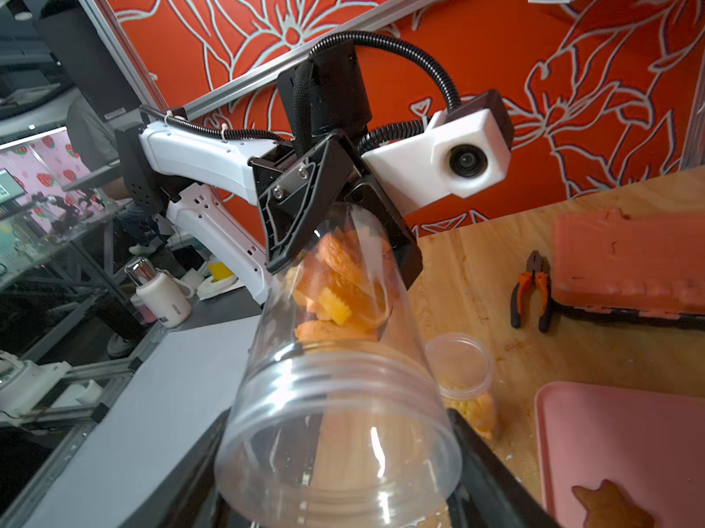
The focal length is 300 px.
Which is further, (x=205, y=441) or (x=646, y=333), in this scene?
(x=646, y=333)

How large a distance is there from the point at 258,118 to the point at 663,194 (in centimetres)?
79.5

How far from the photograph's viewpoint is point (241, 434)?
2.49 inches

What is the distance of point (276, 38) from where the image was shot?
21.99 inches

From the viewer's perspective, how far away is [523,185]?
0.68 metres

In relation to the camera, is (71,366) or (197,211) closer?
(197,211)

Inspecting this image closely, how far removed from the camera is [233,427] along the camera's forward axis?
0.213ft

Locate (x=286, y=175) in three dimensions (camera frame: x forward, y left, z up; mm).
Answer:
(174, 40, 49)

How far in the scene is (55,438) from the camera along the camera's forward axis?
0.59 meters

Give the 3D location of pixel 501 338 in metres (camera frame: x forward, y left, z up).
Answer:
(0.442, -0.216, -0.101)

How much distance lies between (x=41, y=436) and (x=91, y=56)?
78.6 cm

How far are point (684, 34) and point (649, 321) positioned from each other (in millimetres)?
499

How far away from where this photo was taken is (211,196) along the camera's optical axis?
43.6 centimetres

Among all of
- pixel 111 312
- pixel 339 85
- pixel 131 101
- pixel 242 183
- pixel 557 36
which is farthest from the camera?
pixel 111 312

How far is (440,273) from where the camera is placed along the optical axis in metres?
0.59

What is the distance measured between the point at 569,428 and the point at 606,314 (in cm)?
15.2

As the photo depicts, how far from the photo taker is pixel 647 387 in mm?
341
